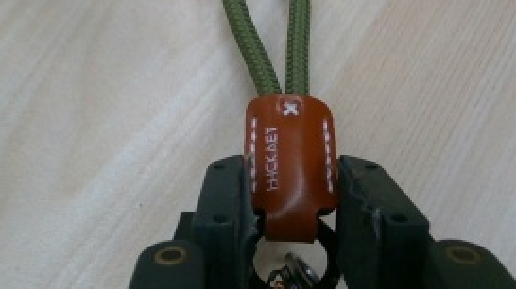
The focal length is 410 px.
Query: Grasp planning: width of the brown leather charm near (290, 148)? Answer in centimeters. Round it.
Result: 2 cm
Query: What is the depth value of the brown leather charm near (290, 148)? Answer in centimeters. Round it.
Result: 10 cm
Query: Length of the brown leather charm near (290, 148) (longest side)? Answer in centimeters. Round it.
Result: 4 cm
